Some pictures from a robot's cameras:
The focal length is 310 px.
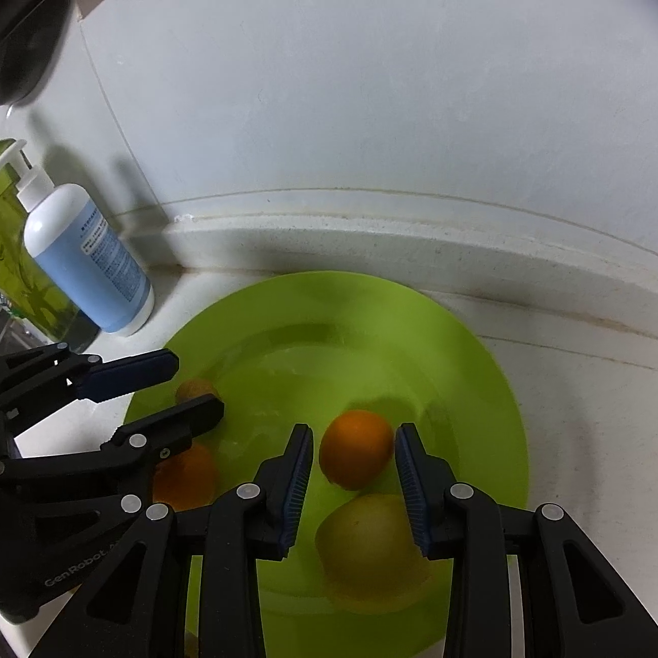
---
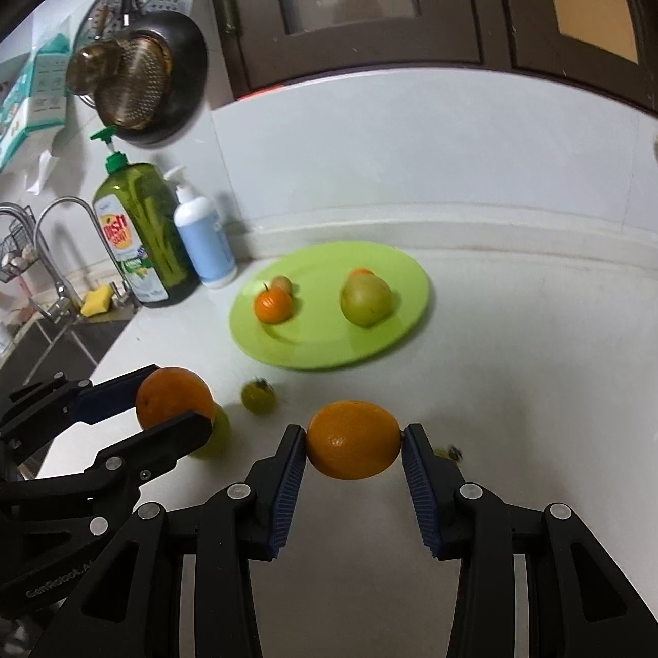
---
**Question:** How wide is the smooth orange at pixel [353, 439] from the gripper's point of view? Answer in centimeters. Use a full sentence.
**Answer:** Measured across, the smooth orange at pixel [353, 439] comes to 3.5 centimeters.

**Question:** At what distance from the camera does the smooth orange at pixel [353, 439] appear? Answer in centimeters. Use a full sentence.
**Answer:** Measured from the camera, the smooth orange at pixel [353, 439] is 10.8 centimeters away.

